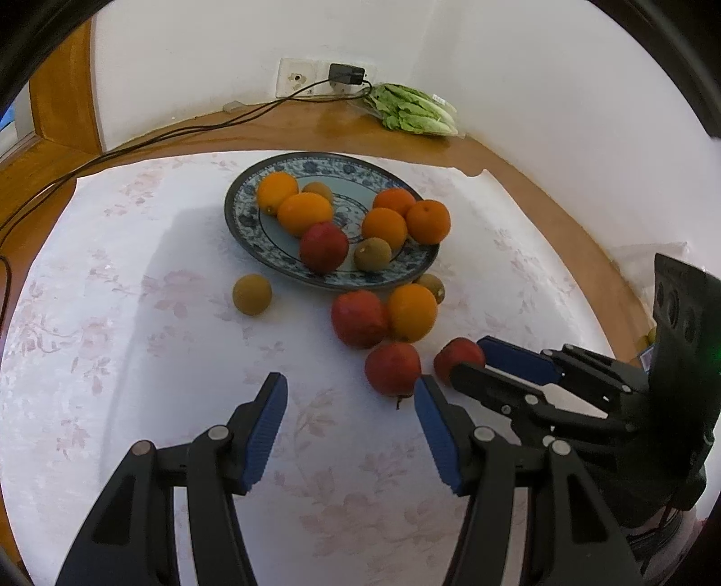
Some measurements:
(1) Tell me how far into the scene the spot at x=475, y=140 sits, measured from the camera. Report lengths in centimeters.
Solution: About 55.9 cm.
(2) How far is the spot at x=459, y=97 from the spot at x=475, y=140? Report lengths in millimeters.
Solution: Around 127 mm.
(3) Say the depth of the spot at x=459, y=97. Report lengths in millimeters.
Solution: It's 518 mm away.
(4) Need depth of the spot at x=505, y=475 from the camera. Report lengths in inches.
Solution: 2.1 in, roughly.
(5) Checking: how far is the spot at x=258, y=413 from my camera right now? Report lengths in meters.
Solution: The spot at x=258, y=413 sits about 0.085 m away.
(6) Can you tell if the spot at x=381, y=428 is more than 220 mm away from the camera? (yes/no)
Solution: No.
